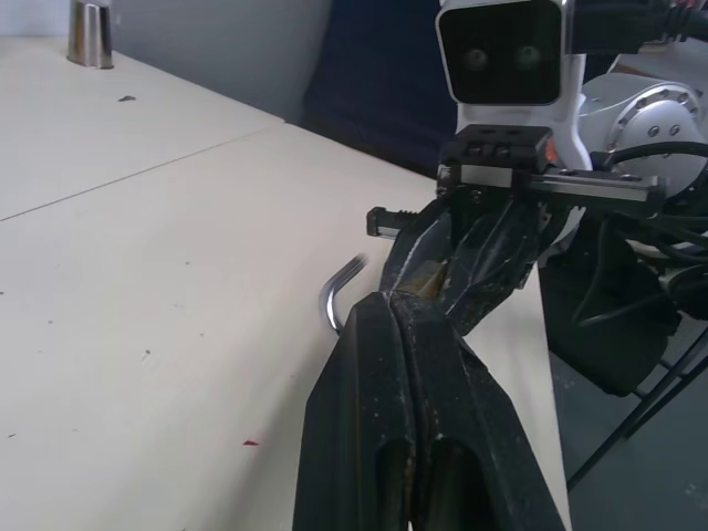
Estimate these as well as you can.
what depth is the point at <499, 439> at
The picture puts the point at <499, 439> at a depth of 60 mm.
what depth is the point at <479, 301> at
The picture puts the point at <479, 301> at a depth of 124 mm.
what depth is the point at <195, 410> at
The picture puts the point at <195, 410> at a depth of 196 mm.
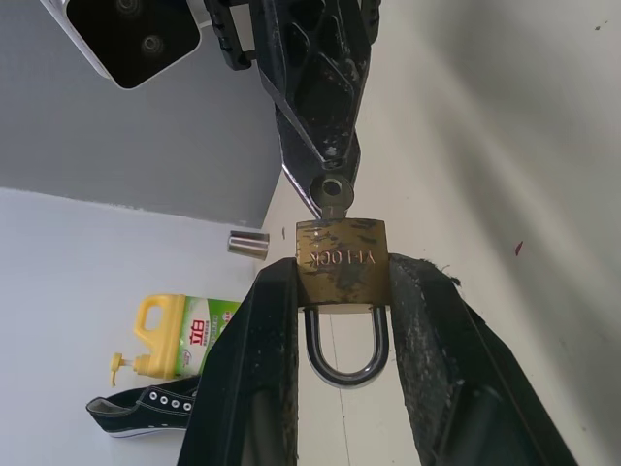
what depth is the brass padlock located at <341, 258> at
The picture puts the brass padlock located at <341, 258> at a depth of 94 mm.
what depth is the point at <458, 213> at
The picture puts the point at <458, 213> at a depth of 205 mm.
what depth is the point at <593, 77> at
The picture puts the point at <593, 77> at a depth of 141 mm.
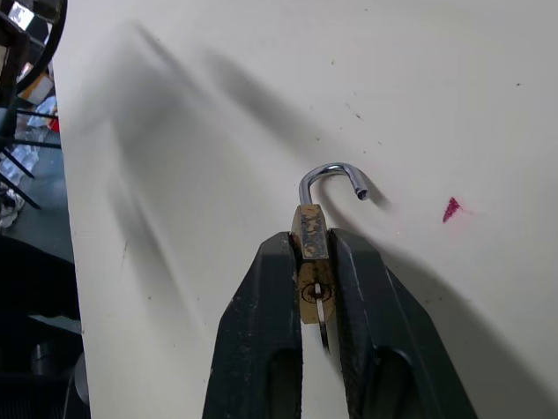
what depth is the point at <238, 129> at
The picture puts the point at <238, 129> at a depth of 154 mm.
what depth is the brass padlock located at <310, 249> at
The picture puts the brass padlock located at <310, 249> at a depth of 88 mm.
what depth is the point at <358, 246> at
The picture puts the point at <358, 246> at a depth of 85 mm.
